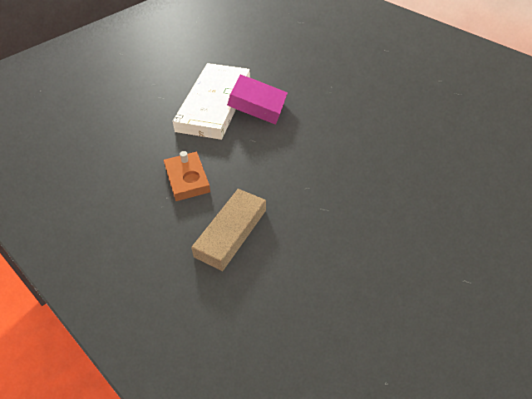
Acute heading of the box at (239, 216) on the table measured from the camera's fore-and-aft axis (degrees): 29
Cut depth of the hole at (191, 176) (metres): 0.005
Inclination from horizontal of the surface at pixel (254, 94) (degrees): 16
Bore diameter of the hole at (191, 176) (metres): 0.020
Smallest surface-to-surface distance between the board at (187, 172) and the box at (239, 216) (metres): 0.035
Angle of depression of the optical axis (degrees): 49
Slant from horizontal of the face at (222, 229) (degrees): 0
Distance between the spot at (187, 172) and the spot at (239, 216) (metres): 0.099
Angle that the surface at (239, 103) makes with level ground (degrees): 89
